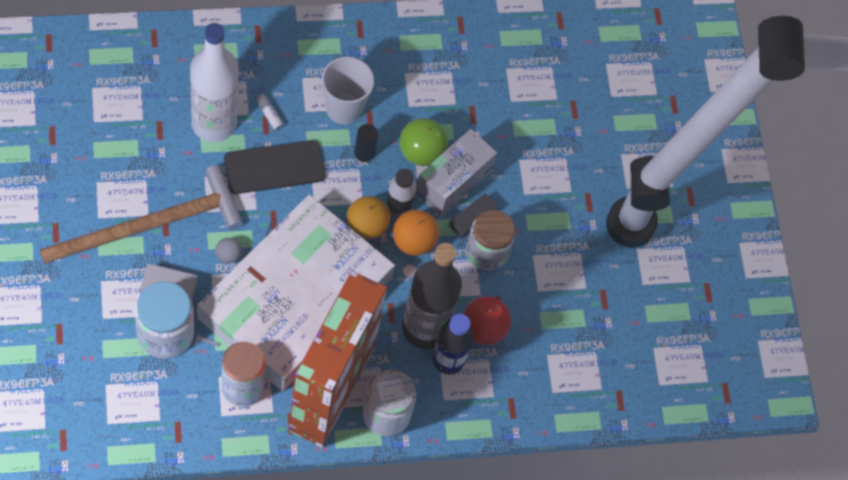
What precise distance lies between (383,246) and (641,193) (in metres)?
0.437

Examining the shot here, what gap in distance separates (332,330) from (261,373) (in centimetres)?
17.8

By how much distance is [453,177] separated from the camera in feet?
10.419

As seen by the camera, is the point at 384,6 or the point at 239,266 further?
the point at 384,6

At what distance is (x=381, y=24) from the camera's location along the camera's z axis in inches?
132.49

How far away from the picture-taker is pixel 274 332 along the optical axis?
120.03 inches

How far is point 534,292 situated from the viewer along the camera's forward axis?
10.452 ft

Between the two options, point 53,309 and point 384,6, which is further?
point 384,6

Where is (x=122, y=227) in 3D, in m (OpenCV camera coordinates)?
(-0.487, -0.020, 3.131)

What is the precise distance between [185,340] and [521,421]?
21.57 inches

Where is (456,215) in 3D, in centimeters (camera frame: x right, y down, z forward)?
(5.4, -4.1, 320.6)

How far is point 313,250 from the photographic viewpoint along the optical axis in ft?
10.214

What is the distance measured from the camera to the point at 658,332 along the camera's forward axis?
10.428 ft

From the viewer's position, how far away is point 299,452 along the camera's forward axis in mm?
3033

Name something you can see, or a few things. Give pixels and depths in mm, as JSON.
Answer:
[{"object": "bottle", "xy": [453, 345], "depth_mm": 3005}, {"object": "box", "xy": [455, 172], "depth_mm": 3180}]

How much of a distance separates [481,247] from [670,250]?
341 millimetres

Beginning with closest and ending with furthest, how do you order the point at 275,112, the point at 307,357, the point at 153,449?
the point at 307,357 → the point at 153,449 → the point at 275,112

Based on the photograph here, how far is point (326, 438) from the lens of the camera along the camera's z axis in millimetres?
3037
